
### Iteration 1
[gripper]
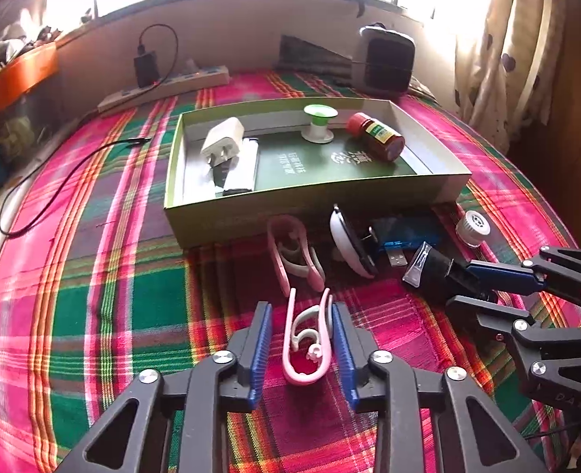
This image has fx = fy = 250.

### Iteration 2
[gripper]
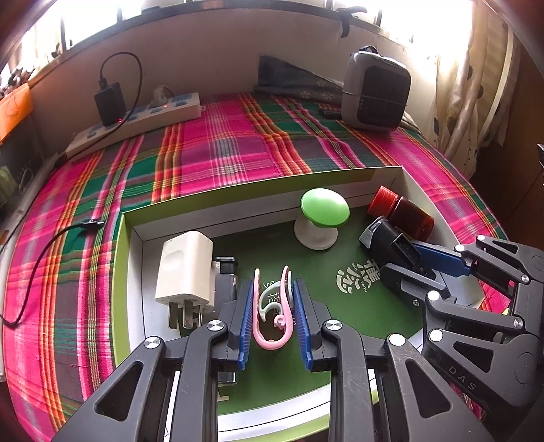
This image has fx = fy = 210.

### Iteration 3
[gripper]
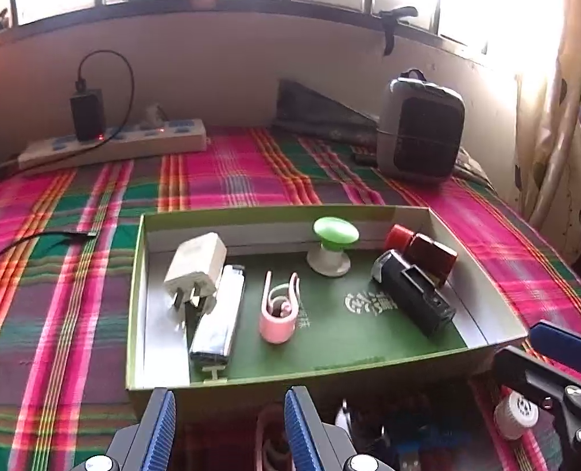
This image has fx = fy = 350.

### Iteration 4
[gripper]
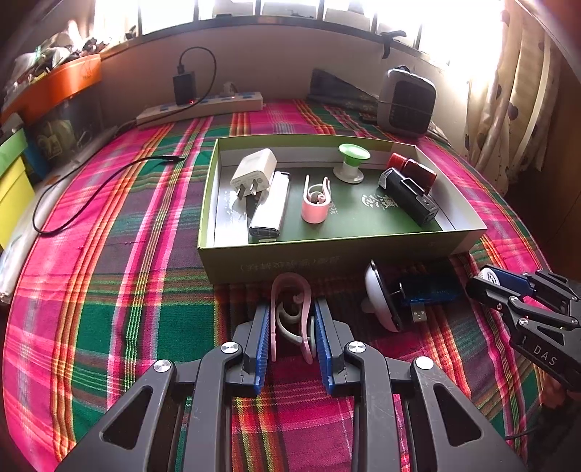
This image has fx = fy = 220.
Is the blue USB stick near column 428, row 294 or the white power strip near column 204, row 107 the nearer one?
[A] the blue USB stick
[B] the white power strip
[A] the blue USB stick
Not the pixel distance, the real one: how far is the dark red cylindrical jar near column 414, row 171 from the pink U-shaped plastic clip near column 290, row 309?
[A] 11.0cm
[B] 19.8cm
[B] 19.8cm
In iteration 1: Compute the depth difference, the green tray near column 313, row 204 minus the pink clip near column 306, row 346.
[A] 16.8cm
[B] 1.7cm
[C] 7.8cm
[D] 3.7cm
[D] 3.7cm
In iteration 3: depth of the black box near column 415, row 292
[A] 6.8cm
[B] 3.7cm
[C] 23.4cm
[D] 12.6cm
[C] 23.4cm
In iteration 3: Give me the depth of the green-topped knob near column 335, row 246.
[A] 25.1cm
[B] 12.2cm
[A] 25.1cm
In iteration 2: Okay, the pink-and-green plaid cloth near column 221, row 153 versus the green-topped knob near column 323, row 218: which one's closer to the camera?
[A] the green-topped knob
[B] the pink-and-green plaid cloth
[A] the green-topped knob
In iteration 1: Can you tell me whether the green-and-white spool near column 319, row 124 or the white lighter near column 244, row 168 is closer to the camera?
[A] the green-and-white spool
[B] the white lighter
[B] the white lighter
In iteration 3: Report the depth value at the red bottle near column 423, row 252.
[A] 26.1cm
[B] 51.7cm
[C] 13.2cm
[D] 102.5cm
[A] 26.1cm
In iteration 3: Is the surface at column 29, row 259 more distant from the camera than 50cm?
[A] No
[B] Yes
[A] No
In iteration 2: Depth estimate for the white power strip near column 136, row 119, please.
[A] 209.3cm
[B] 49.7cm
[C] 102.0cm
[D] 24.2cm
[D] 24.2cm
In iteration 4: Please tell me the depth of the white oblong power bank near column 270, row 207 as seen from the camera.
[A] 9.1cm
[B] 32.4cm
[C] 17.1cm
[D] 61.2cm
[C] 17.1cm
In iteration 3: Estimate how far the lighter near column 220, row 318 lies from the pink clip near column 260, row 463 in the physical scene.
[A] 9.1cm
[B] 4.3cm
[A] 9.1cm
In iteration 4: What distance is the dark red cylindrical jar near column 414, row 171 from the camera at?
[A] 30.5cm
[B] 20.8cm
[B] 20.8cm
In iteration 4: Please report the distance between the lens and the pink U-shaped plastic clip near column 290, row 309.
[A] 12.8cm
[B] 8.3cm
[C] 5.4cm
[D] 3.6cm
[A] 12.8cm
